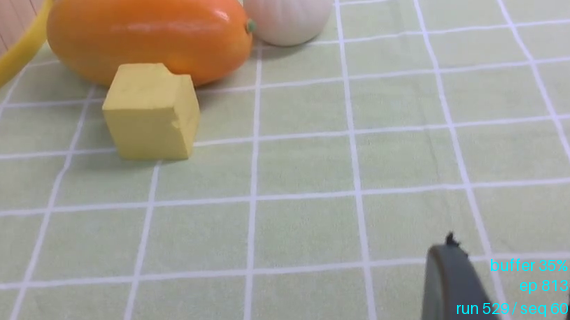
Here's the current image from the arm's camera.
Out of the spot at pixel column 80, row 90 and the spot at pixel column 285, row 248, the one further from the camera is the spot at pixel column 80, row 90.
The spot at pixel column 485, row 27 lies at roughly 366 millimeters from the camera.
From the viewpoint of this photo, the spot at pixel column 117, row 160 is 316 millimeters away.
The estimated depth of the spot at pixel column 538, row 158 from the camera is 292 millimeters.
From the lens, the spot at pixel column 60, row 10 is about 333 millimeters away.
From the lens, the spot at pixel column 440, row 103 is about 325 millimeters away.
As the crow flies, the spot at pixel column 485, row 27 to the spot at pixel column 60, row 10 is 236 millimeters.
